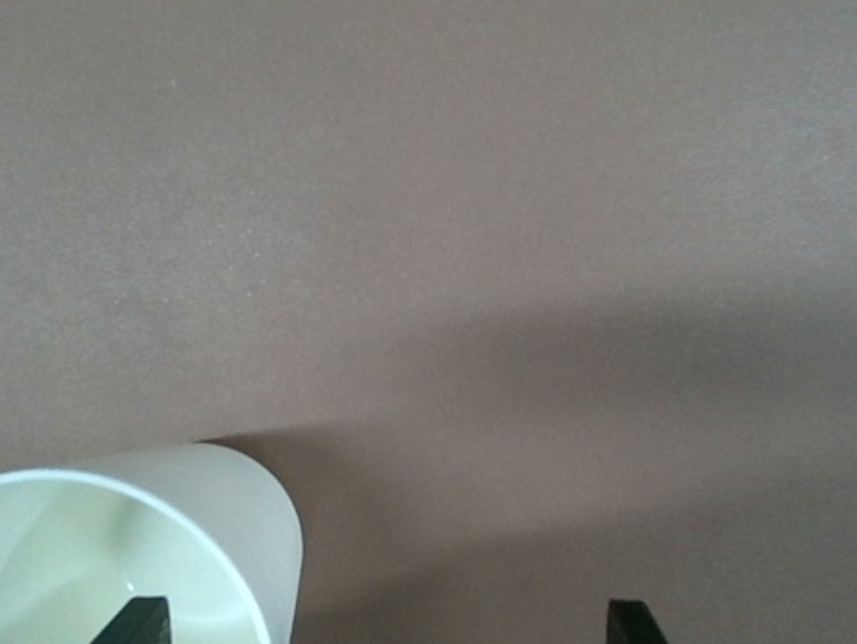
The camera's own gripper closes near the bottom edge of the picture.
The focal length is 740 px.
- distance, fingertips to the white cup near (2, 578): 9 cm
